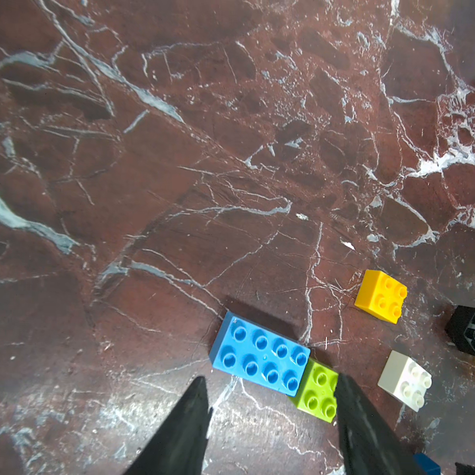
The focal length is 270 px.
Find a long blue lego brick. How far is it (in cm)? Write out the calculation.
Location: (259, 358)
Edges: (216, 337), (303, 371)
Size in pixels = sqrt((303 - 216)^2 + (371 - 337)^2) = 93 px
Actual size ≈ 6.6 cm
Distance from the camera = focal length * actual size / size in pixels = 270 * 6.6 / 93 = 19.2 cm
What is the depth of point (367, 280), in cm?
23.2
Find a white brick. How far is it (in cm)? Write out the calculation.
Location: (404, 380)
Edges: (394, 397), (417, 363)
Size in pixels = sqrt((417 - 394)^2 + (397 - 363)^2) = 41 px
Actual size ≈ 3.3 cm
Distance from the camera = focal length * actual size / size in pixels = 270 * 3.3 / 41 = 21.7 cm
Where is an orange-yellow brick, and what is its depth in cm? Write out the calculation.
Location: (380, 297)
Edges: (359, 288), (403, 303)
Size in pixels = sqrt((403 - 359)^2 + (303 - 288)^2) = 46 px
Actual size ≈ 3.7 cm
Distance from the camera = focal length * actual size / size in pixels = 270 * 3.7 / 46 = 21.7 cm
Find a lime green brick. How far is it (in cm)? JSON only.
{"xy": [317, 390], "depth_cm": 19.3}
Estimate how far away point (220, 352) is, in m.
0.170
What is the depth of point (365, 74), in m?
0.252
